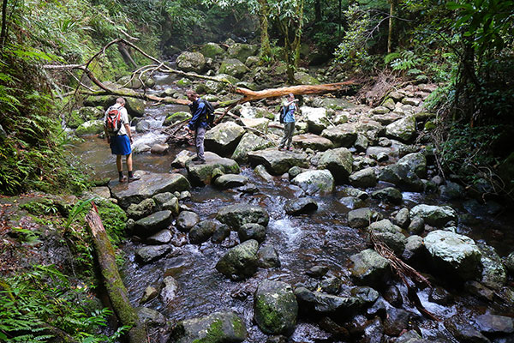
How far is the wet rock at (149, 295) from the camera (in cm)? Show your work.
Opposite edges: (139, 303), (157, 290)
True size ≈ 30.0 cm
Size in pixels = √((157 - 139)² + (303 - 290)²) = 22 px
Focal length ≈ 260 px
Depth = focal length · true size / size in pixels = 260 · 30.0 / 22 = 354.5 cm
